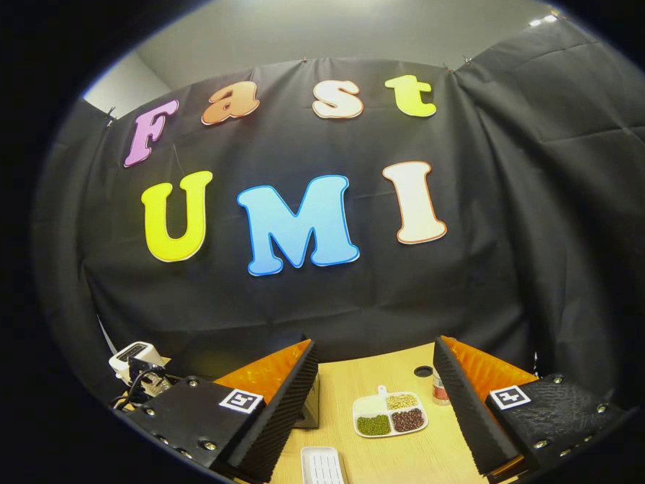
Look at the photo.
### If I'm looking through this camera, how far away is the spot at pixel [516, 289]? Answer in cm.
I'd say 62 centimetres.

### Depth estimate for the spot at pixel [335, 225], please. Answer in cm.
Looks like 69 centimetres.

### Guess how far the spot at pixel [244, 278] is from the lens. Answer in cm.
Depth: 68 centimetres.

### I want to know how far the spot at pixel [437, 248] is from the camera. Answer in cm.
I'd estimate 68 centimetres.

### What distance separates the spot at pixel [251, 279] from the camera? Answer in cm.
Roughly 68 centimetres.

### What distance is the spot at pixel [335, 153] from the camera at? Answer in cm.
70 centimetres, roughly.

